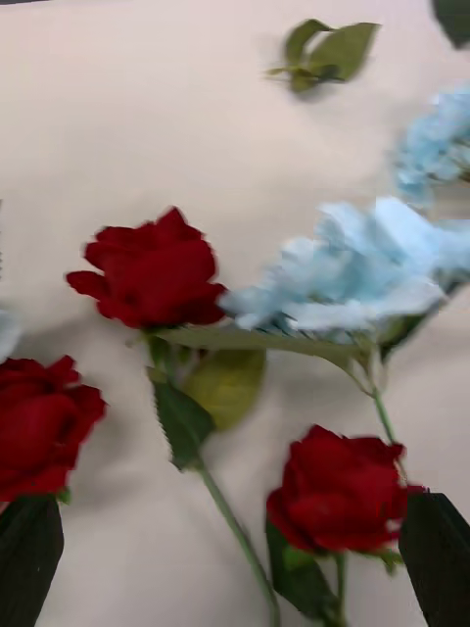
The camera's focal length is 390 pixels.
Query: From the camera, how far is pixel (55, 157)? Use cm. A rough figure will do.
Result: 27 centimeters
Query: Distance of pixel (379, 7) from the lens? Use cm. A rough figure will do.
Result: 39 centimeters
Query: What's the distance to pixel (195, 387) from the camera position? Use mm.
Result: 231 millimeters
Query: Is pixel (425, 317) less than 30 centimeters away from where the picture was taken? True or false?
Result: True
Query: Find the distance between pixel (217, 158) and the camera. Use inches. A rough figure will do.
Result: 12 inches
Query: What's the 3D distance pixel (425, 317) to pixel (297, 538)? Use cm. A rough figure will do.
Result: 14 centimeters
